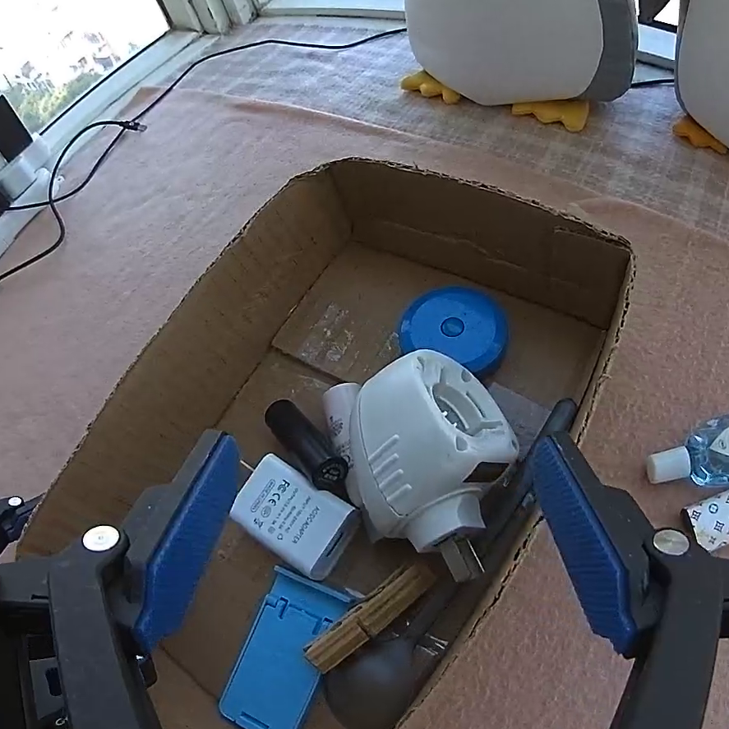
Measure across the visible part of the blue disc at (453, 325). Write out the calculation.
Actual size ≈ 4.9 cm
Edge pixels: (405, 311), (506, 341)
Size in the image = √((506 - 405)² + (341 - 311)²) = 105 px
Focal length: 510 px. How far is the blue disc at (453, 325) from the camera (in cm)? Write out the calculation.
Depth = focal length × actual size / size in the image = 510 × 4.9 / 105 = 23.8 cm
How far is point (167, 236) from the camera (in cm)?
34.7
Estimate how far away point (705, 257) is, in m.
0.239
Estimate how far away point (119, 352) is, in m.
0.293
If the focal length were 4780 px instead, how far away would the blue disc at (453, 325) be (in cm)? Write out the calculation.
Depth = focal length × actual size / size in the image = 4780 × 4.9 / 105 = 223.1 cm
